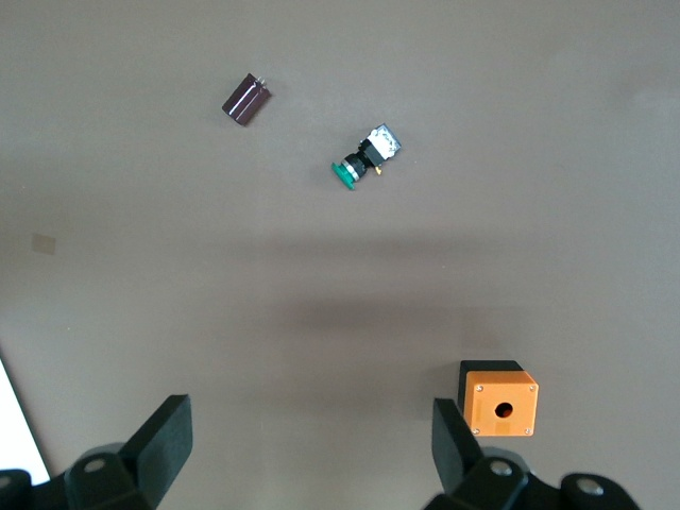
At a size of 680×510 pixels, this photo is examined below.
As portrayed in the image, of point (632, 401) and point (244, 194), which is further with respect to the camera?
point (632, 401)

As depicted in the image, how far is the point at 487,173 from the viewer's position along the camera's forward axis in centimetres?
49.5

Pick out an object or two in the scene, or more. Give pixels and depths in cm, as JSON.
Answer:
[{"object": "dark purple cylinder", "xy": [245, 98], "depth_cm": 46.1}, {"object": "orange box", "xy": [499, 402], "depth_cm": 49.4}, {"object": "green-capped button", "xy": [367, 159], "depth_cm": 47.6}]

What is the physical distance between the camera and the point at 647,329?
0.535m

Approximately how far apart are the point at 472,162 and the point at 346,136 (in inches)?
6.04

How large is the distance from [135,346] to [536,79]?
1.980 ft

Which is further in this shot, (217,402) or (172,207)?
(217,402)

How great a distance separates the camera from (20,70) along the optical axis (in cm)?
47.6

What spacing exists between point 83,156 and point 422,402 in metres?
0.536

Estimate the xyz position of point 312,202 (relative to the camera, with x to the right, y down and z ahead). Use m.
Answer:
(-0.037, -0.067, 0.505)

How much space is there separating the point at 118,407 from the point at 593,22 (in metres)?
0.768

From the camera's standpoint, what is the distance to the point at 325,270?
523 mm

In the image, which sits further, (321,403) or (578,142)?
(321,403)

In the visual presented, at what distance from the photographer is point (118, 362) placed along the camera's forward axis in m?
0.553

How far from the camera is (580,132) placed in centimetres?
48.4

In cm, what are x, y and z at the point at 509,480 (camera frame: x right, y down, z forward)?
(4.1, 5.5, 9.9)

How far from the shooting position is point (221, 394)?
56.2 cm

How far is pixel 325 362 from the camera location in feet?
1.806
